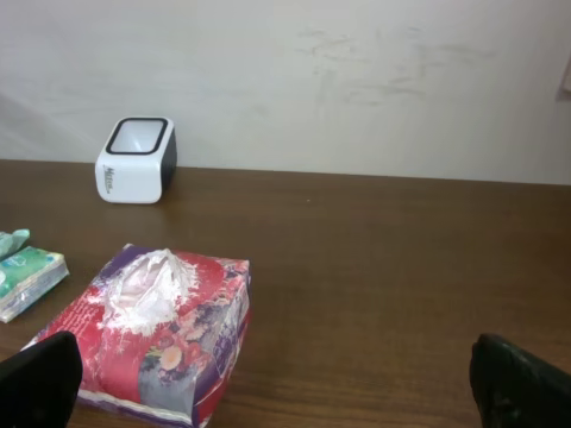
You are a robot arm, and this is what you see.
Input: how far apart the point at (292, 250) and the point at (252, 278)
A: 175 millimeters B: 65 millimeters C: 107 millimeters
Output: B
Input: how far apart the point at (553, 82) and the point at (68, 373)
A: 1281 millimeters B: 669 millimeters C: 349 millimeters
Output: B
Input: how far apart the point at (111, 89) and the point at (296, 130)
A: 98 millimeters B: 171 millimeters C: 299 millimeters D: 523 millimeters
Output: C
